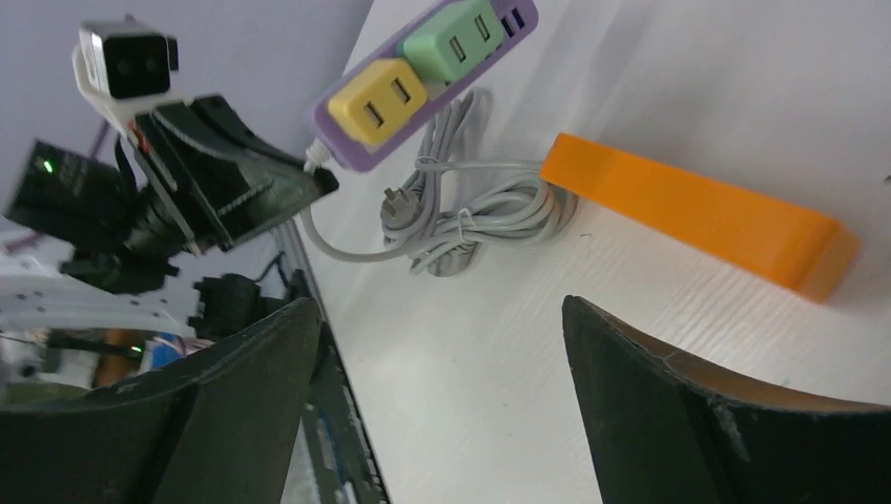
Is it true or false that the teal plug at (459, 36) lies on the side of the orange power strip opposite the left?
false
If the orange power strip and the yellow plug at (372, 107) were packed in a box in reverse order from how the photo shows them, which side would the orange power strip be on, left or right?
left
